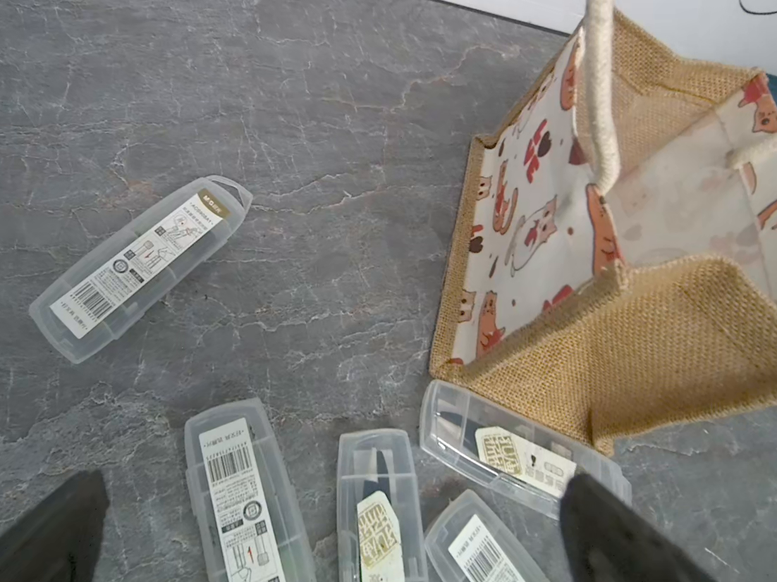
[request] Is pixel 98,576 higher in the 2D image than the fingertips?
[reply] No.
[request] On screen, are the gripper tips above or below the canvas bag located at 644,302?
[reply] Below.
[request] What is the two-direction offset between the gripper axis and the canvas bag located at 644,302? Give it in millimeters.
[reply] Right 163 millimeters, down 60 millimeters.
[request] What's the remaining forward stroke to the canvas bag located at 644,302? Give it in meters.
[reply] 0.141 meters.
